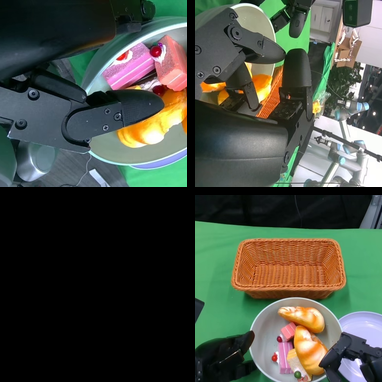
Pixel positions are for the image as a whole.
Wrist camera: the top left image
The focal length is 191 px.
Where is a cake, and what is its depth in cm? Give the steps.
Pixel: (174, 64)
Opposite edges: (162, 37), (180, 90)
Apparent size = √((180 − 162)² + (90 − 37)²) = 56 px
Real size ≈ 6.3 cm
Distance = focal length × real size / apparent size = 191 × 6.3 / 56 = 21.5 cm
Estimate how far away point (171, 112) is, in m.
0.210
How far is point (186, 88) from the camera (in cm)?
23.1
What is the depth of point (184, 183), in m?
0.613
